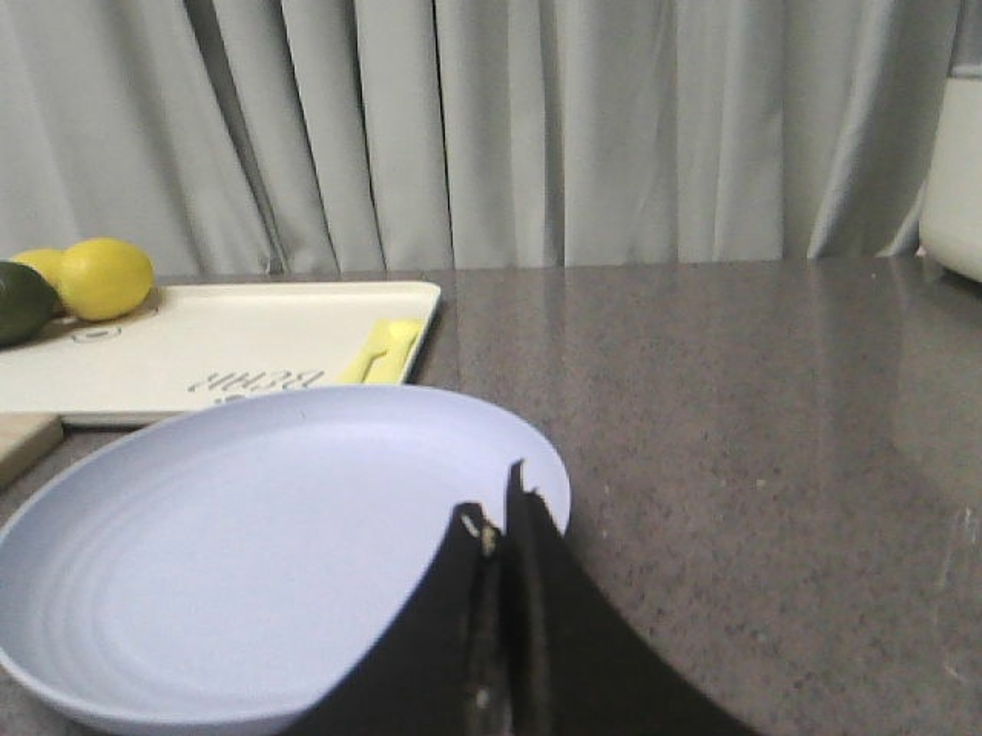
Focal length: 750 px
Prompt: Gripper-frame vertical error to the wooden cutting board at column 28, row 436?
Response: 118 millimeters down.

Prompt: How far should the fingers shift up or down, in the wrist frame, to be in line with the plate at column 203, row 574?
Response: 126 millimeters down.

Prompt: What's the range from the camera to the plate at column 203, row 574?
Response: 314 millimeters.

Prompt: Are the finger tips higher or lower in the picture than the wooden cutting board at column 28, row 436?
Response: Lower.

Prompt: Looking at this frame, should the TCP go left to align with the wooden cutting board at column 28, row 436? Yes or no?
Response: Yes.

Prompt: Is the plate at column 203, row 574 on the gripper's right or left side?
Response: Left.

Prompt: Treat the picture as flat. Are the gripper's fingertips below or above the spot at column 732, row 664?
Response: Above.

